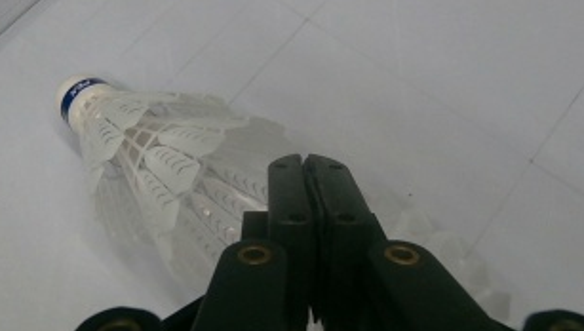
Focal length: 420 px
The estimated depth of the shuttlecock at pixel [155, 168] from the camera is 12.3 centimeters.
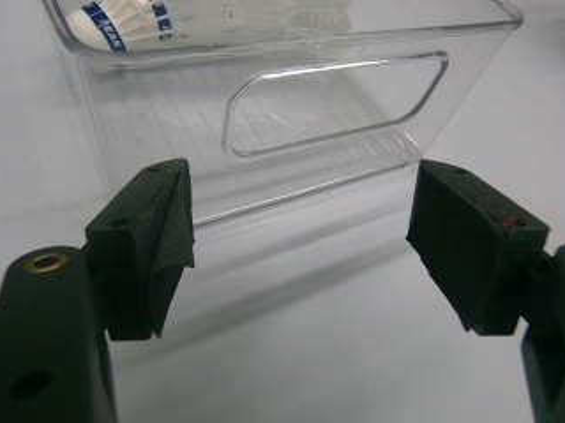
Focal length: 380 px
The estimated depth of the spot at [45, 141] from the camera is 16.3 centimeters.
